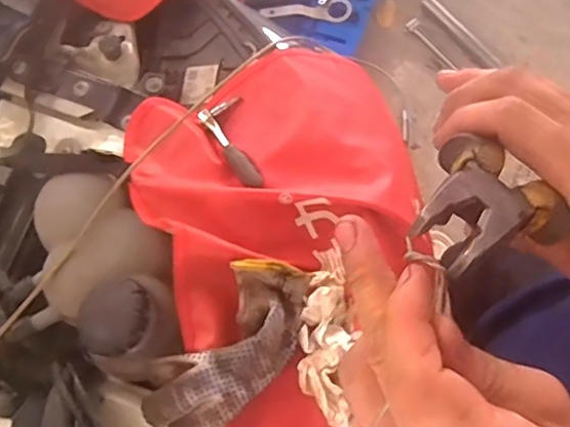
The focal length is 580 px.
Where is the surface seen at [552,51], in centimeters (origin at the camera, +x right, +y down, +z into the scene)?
(75.5, -45.6, 158.4)

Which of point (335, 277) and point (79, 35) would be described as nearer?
point (335, 277)

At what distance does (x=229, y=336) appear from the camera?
53.5cm

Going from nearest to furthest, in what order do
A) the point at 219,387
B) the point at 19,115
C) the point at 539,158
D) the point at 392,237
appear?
the point at 539,158, the point at 219,387, the point at 392,237, the point at 19,115

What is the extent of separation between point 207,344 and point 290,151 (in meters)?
0.205

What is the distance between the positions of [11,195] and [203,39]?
0.293m

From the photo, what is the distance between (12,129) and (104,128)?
0.106 m

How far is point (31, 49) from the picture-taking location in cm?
63.7

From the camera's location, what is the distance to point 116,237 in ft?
1.914

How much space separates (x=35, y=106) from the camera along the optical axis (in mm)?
651

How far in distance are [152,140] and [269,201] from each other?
15.4 cm

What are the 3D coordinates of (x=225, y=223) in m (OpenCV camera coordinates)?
(-0.057, 0.008, 0.561)

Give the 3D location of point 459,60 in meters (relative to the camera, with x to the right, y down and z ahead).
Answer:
(0.497, -0.437, 1.604)

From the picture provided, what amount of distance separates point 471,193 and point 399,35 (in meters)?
1.488

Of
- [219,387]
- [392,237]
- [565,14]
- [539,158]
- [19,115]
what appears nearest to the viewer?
[539,158]

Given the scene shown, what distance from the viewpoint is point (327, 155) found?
0.592 meters

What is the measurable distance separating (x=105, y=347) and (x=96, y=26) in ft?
1.311

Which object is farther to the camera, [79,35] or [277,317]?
[79,35]

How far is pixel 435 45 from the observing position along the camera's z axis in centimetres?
160.2

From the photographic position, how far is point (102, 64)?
2.253ft

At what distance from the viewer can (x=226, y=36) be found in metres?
0.692

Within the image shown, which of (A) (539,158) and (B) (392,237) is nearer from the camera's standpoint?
(A) (539,158)

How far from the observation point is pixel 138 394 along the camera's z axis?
587 millimetres
